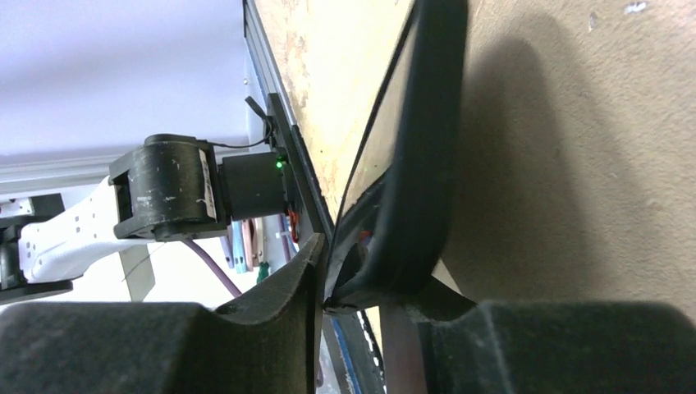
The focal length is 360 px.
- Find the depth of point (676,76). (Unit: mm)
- approximately 64 millimeters
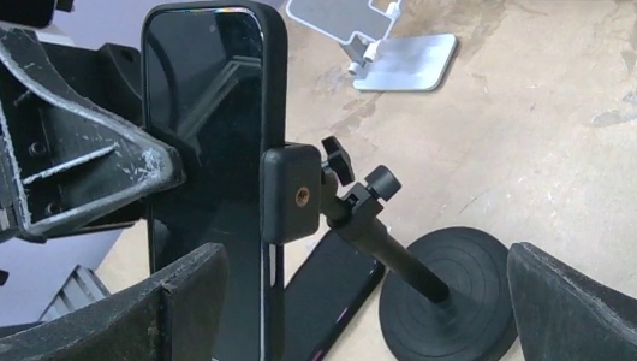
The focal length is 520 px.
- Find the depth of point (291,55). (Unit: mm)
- approximately 695 millimeters
